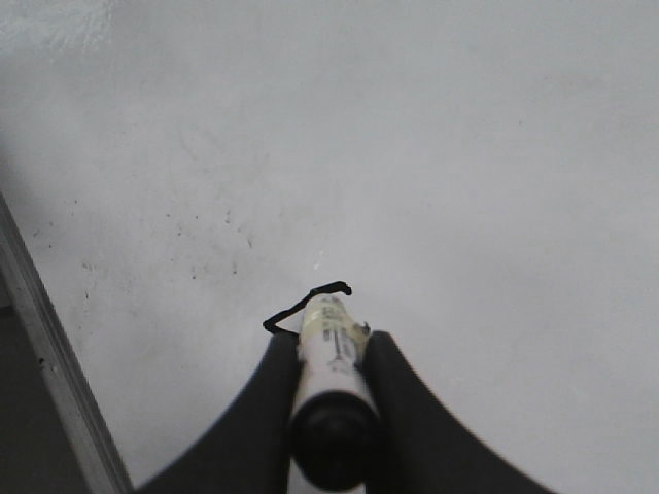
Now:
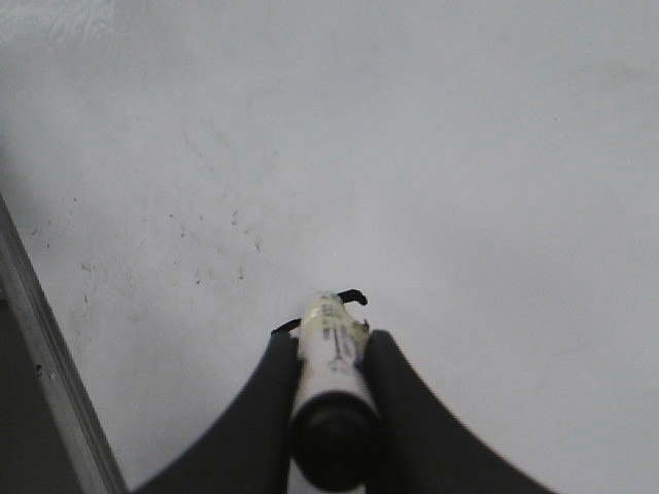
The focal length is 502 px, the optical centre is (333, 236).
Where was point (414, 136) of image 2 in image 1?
[394, 139]
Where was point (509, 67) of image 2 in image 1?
[480, 76]
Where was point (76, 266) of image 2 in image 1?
[77, 264]
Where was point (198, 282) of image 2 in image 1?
[194, 277]
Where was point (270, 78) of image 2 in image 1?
[261, 87]
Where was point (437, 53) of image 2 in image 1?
[415, 63]
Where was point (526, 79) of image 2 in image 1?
[495, 87]
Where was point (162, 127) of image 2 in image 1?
[159, 133]
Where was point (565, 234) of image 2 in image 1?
[531, 227]
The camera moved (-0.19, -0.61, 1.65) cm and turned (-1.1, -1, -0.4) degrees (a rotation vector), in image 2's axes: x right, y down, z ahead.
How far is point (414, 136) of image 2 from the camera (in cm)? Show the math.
In image 1: (394, 139)
Lens distortion: small
Corrected for the turn = (394, 139) rotated by (1.1, 1, 0.4) degrees = (404, 129)
Parallax in x = 404 - 414 = -10 px
Pixels from centre = 404 - 333 = 71 px
Depth = (focal length * move right - pixels from centre * move ahead) / parallax = (502 * (-0.19) - 71 * 1.65) / (-10) = (-95.38 - 117.15) / (-10) = -212.53 / (-10) = 21.3 cm
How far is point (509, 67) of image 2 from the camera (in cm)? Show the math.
In image 1: (480, 76)
Lens distortion: small
Corrected for the turn = (480, 76) rotated by (1.1, 1, 0.4) degrees = (492, 66)
Parallax in x = 492 - 509 = -17 px
Pixels from centre = 492 - 333 = 159 px
Depth = (focal length * move right - pixels from centre * move ahead) / parallax = (502 * (-0.19) - 159 * 1.65) / (-17) = (-95.38 - 262.35) / (-17) = -357.73 / (-17) = 21.0 cm
